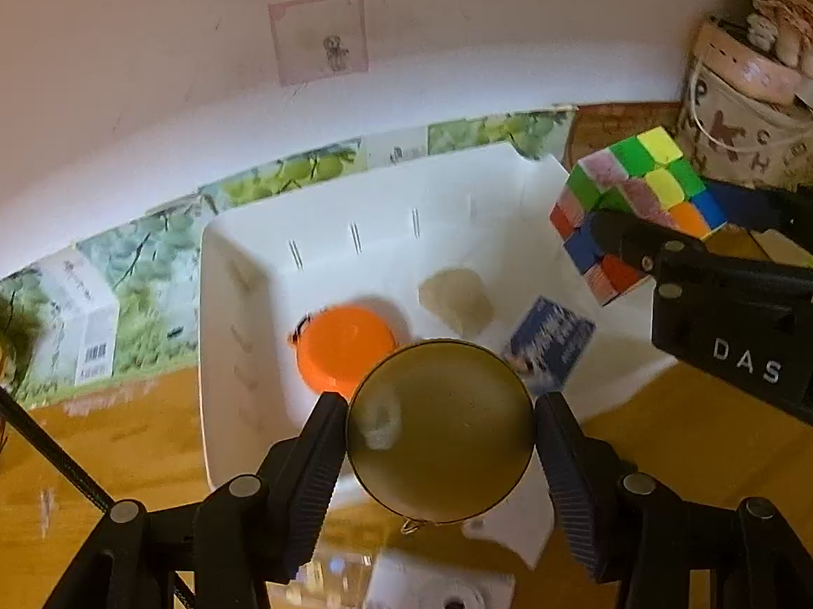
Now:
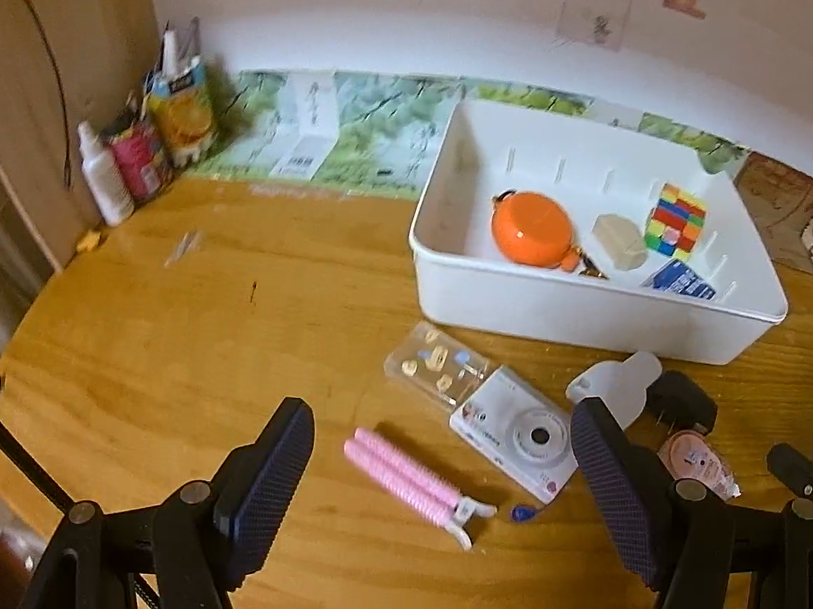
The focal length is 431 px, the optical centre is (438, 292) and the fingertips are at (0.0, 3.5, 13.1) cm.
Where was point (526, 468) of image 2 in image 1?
out of view
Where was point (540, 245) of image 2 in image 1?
[360, 375]
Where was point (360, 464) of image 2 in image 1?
out of view
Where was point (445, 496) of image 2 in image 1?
out of view
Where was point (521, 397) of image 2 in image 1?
[416, 577]
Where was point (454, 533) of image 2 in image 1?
out of view
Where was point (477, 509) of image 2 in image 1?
out of view
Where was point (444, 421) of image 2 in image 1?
out of view
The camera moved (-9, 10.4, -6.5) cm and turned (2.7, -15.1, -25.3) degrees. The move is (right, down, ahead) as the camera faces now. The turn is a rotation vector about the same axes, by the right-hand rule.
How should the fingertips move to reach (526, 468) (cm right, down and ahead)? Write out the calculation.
Match in image 1: out of view, so can't triangulate
Estimated depth ≈ 25.6 cm
Right of the camera ≈ 5.7 cm
Down from the camera ≈ 11.3 cm
Offset = (right, down, depth) − fingertips = (5.7, 11.3, 25.6) − (0.0, 3.5, 13.1) = (5.7, 7.8, 12.5) cm
Would closing now pinch that exact spot? no
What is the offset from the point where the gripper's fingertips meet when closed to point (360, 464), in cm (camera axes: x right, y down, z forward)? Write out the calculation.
Match in image 1: out of view, so can't triangulate
Estimated depth ≈ 25.6 cm
Right of the camera ≈ -5.0 cm
Down from the camera ≈ 10.9 cm
Offset = (right, down, depth) − fingertips = (-5.0, 10.9, 25.6) − (0.0, 3.5, 13.1) = (-5.0, 7.4, 12.5) cm
Would closing now pinch that exact spot? no
